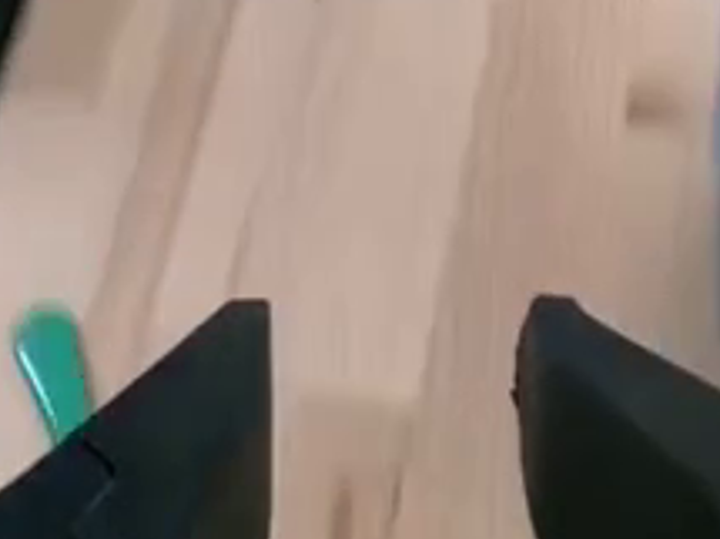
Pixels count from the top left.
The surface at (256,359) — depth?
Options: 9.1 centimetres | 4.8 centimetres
9.1 centimetres
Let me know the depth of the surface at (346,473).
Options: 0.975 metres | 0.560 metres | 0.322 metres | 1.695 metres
0.322 metres
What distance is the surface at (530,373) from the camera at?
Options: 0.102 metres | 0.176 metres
0.102 metres
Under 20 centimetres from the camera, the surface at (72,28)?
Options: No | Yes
No
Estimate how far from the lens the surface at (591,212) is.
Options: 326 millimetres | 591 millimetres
326 millimetres
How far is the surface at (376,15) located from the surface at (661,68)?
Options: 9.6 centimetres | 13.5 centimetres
9.6 centimetres
